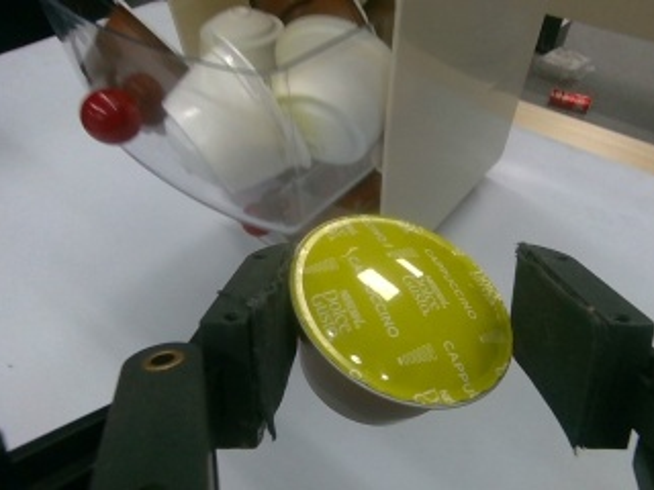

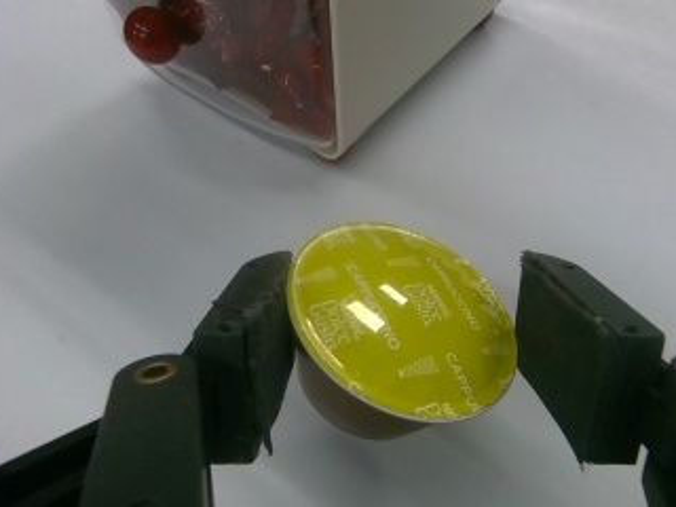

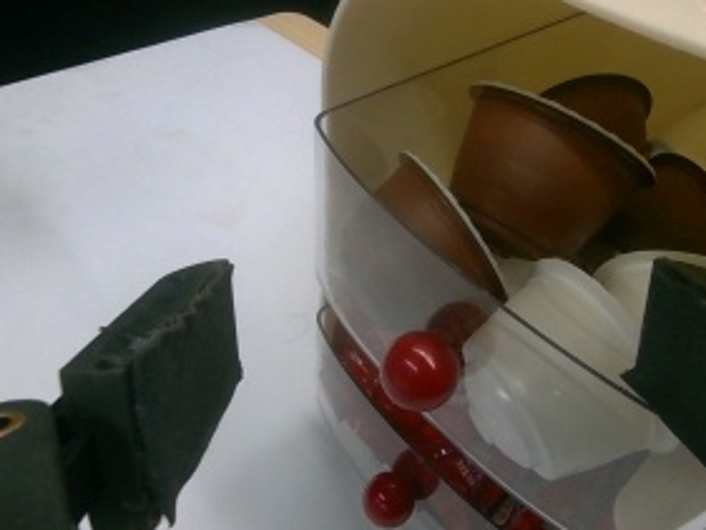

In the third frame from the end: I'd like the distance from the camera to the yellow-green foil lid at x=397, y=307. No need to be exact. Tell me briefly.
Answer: Maybe 9 centimetres.
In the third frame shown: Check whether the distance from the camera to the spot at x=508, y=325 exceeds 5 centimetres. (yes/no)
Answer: yes
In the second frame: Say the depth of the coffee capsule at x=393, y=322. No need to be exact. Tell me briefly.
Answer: Somewhere near 9 centimetres.
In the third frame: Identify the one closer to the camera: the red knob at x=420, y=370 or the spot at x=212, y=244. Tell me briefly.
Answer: The red knob at x=420, y=370, it seems.
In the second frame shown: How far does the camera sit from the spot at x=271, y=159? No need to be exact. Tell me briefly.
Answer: Depth: 20 centimetres.
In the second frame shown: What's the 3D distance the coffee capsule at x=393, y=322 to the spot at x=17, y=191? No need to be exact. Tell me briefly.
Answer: ~18 centimetres
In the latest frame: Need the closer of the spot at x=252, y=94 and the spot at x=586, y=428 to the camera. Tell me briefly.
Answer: Should be the spot at x=586, y=428.
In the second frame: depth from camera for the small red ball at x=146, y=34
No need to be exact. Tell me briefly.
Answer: 15 centimetres, roughly.
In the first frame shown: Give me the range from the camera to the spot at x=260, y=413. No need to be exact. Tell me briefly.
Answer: It's about 8 centimetres away.
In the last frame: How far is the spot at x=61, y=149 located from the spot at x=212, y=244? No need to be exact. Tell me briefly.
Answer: Approximately 15 centimetres.
